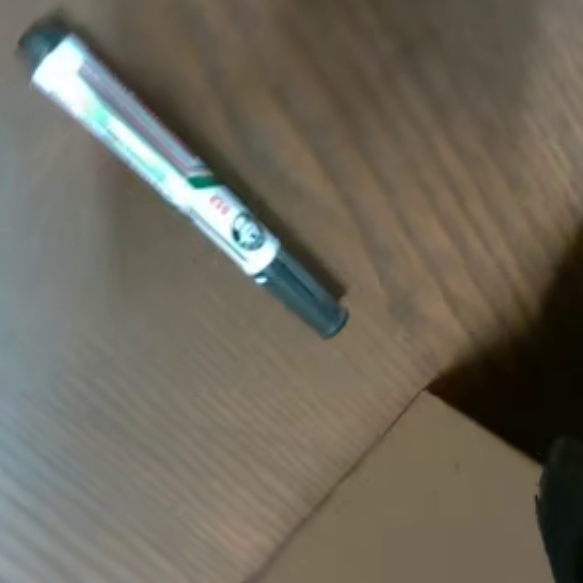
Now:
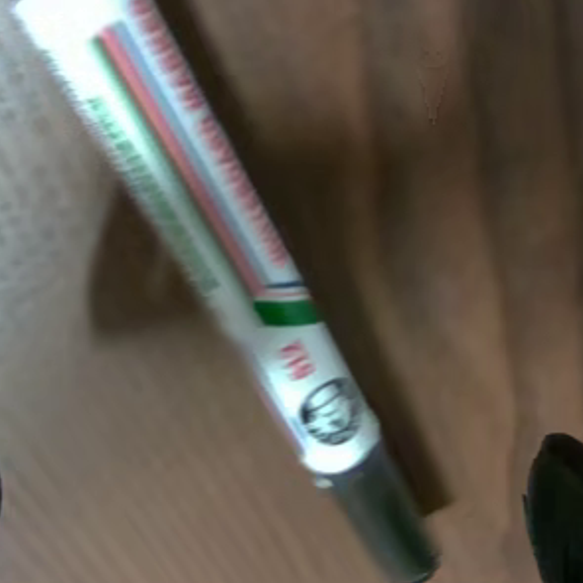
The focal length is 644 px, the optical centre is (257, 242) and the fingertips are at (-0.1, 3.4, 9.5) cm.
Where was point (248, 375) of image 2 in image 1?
[198, 230]
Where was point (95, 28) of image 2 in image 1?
[74, 70]
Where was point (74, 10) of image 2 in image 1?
[62, 64]
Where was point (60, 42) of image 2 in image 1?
[57, 82]
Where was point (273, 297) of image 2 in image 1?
[196, 173]
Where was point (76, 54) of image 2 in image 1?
[67, 84]
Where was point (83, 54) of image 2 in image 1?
[71, 82]
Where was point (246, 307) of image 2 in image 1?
[183, 182]
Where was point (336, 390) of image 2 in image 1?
[246, 218]
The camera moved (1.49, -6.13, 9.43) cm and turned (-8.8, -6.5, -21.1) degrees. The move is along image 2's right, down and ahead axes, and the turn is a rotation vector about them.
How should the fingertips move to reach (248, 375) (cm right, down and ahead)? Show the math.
In image 1: (198, 230)
Lens distortion: small
Corrected for the turn = (198, 230) rotated by (8.8, 6.5, 21.1) degrees = (296, 125)
Shift in y = 125 - 375 = -250 px
Pixels from centre = 125 - 242 = -117 px
Depth = (focal length * move down - pixels from centre * move ahead) / shift = (644 * (-6.13) - (-117) * 9.43) / (-250) = (-3947.72 - (-1103.31)) / (-250) = -2844.41 / (-250) = 11.4 cm
Right of the camera = (x - centre x) * depth / focal length = (248 - 257) * 11.4 / 644 = -0.2 cm
Down from the camera = (y - centre y) * depth / focal length = (375 - 242) * 11.4 / 644 = 2.4 cm
Offset = (right, down, depth) - fingertips = (-0.2, 2.4, 11.4) - (-0.1, 3.4, 9.5) = (-0.1, -1.0, 1.9) cm
If I closed now, would that point be between the fingertips? no
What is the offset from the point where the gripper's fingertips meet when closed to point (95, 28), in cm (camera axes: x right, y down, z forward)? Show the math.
In image 1: (74, 70)
Lens distortion: small
Corrected for the turn = (74, 70) rotated by (8.8, 6.5, 21.1) degrees = (236, -79)
Shift in x = 236 - 95 = 141 px
Pixels from centre = 236 - 257 = -21 px
Depth = (focal length * move right - pixels from centre * move ahead) / shift = (644 * 1.49 - (-21) * 9.43) / 141 = (959.56 - (-198.03)) / 141 = 1157.59 / 141 = 8.2 cm
Right of the camera = (x - centre x) * depth / focal length = (95 - 257) * 8.2 / 644 = -2.1 cm
Down from the camera = (y - centre y) * depth / focal length = (28 - 242) * 8.2 / 644 = -2.7 cm
Offset = (right, down, depth) - fingertips = (-2.1, -2.7, 8.2) - (-0.1, 3.4, 9.5) = (-2.0, -6.1, -1.3) cm
If I closed now, would that point be between the fingertips? no
